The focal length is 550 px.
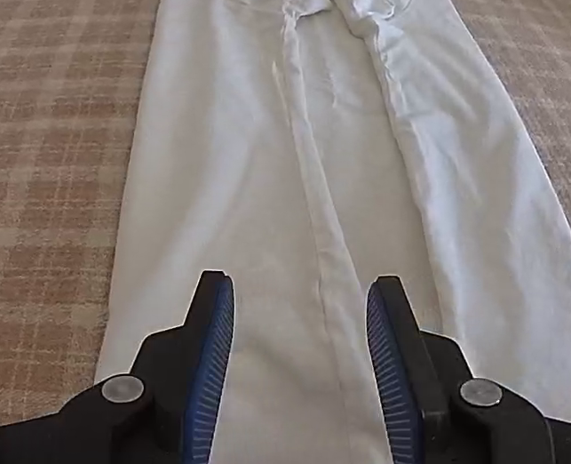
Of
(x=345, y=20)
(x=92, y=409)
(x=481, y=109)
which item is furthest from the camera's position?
(x=345, y=20)

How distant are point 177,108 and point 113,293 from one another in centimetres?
12.1

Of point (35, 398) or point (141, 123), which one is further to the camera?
point (141, 123)

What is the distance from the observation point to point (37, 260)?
231 millimetres

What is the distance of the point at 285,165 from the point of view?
277 mm

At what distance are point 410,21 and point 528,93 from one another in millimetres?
108

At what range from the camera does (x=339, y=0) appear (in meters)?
0.376

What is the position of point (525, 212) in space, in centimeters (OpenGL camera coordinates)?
(12.8, 0.7, -27.3)

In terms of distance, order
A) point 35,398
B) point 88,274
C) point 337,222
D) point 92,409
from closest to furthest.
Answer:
point 92,409, point 35,398, point 88,274, point 337,222

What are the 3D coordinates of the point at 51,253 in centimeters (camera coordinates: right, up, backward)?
(-10.6, -1.3, -23.4)

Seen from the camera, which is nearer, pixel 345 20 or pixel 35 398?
pixel 35 398

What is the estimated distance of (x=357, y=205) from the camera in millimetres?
267

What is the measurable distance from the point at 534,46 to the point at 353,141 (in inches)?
9.35

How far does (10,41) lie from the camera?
32.9 centimetres

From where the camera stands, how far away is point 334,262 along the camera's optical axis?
0.241m

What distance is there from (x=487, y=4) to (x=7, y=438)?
509mm

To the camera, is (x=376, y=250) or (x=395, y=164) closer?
(x=376, y=250)

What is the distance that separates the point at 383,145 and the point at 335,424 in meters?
0.162

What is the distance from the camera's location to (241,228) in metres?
0.248

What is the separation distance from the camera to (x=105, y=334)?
0.665ft

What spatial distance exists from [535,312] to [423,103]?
0.152 meters

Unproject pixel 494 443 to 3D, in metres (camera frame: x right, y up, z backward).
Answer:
(0.028, -0.030, -0.068)

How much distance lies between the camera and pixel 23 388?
0.636 ft
